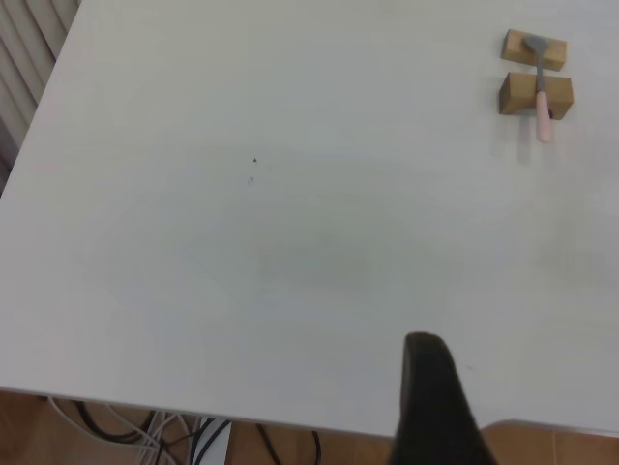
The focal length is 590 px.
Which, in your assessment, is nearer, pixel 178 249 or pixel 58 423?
pixel 178 249

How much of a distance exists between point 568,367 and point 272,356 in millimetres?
239

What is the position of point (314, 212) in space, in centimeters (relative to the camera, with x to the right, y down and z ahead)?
(-0.1, -2.4, 53.6)

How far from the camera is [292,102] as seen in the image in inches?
23.31

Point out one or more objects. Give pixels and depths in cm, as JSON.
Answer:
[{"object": "pink spoon", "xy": [541, 102], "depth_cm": 55.3}]

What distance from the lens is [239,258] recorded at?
0.513 metres

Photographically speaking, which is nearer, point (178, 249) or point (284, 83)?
point (178, 249)

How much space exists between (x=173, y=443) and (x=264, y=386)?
2.772ft

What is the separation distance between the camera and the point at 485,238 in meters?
0.532

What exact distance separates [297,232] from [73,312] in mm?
195

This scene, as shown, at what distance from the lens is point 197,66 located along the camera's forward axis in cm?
60.7

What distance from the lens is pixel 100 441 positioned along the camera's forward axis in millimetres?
1217

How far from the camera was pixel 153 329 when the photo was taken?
0.481m

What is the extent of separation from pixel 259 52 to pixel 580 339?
1.348 ft

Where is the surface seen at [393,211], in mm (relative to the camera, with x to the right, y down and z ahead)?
(70, -25, 540)

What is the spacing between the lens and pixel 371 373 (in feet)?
1.553

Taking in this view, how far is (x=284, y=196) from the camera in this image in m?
0.542

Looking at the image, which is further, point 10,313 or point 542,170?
point 542,170
